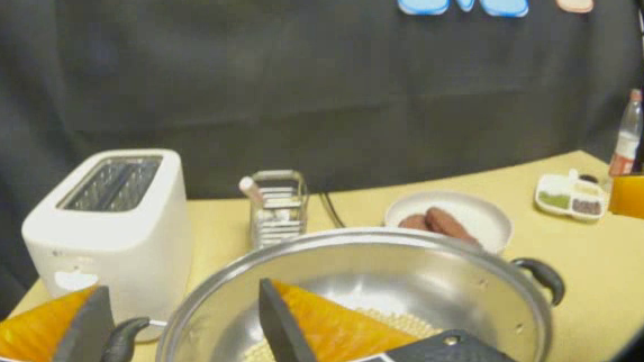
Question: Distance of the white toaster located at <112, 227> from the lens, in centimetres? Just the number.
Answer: 27.7

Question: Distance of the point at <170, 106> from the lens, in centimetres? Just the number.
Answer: 58.3

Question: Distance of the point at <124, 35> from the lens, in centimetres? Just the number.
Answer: 50.0

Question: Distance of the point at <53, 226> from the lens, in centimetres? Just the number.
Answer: 25.7

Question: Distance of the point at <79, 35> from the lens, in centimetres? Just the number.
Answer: 47.2

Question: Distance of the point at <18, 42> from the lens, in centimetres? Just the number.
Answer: 43.1

